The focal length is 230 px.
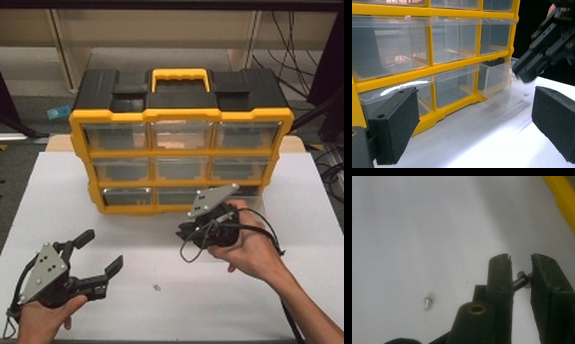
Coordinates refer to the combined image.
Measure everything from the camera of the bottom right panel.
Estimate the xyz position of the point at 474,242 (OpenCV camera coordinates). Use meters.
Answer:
(0.014, -0.020, 0.258)

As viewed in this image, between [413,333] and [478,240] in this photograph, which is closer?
[413,333]

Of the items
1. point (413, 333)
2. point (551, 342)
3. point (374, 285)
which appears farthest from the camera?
point (374, 285)

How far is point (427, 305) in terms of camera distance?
0.756 ft

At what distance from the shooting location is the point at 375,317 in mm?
232

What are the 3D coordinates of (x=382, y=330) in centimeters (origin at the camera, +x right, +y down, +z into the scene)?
(-7.3, 6.6, 22.5)

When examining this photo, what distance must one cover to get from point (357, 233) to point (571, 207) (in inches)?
9.59

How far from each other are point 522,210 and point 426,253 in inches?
4.95

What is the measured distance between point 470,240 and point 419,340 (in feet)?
0.38

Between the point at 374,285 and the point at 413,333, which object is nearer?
the point at 413,333

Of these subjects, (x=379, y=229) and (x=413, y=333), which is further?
(x=379, y=229)

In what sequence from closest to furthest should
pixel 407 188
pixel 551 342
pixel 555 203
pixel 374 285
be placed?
pixel 551 342 → pixel 374 285 → pixel 555 203 → pixel 407 188

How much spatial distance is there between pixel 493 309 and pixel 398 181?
10.92 inches

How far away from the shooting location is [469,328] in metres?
0.06

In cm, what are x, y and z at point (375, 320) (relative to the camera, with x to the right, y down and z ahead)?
(-8.2, 5.7, 23.0)

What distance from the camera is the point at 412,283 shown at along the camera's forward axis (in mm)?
243

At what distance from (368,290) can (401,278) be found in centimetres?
3.3

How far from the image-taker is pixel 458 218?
27.4 cm

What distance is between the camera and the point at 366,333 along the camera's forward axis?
22.5cm

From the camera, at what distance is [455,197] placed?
0.29 meters

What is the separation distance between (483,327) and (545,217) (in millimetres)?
235

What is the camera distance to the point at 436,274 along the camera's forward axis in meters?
0.25

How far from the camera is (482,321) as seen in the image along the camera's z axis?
0.07 meters
